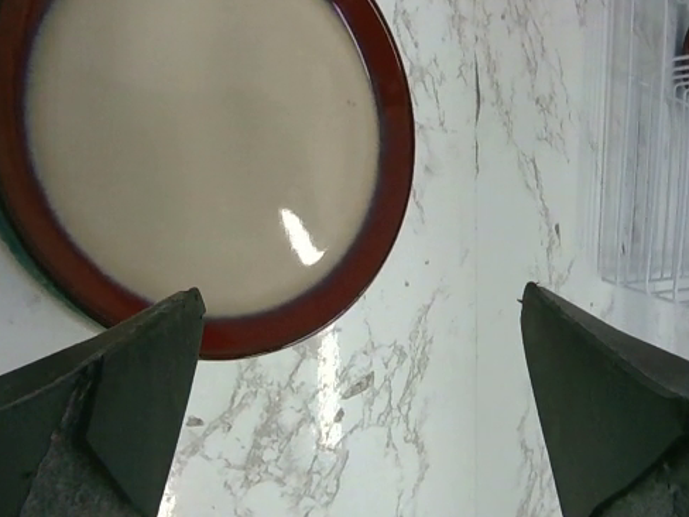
the plate at pixel column 182, row 95 horizontal offset from tool tip: left by 77 millimeters
approach-axis distance from the jaw tips to the plate at pixel column 182, row 95: 117 millimeters
